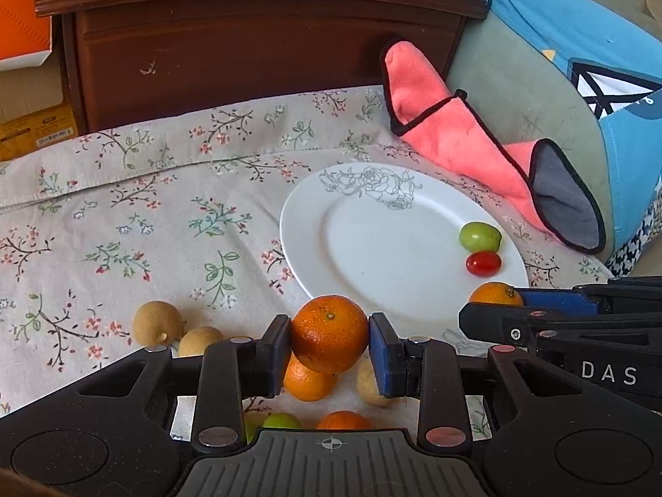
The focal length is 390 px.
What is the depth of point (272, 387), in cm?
10.4
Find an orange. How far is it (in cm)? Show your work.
Pixel: (331, 334)
Edges: (329, 295), (329, 373)
Size in pixels = 373 − 295 = 78 px
True size ≈ 3.0 cm
Distance from the camera = focal length × true size ÷ size in pixels = 390 × 3.0 ÷ 78 = 15.0 cm
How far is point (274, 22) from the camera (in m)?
0.324
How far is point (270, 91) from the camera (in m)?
0.378
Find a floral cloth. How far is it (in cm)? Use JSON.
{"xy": [96, 225], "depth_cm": 26.3}
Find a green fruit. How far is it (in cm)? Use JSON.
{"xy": [478, 237], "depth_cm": 30.4}
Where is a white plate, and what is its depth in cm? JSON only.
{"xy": [365, 232], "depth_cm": 30.9}
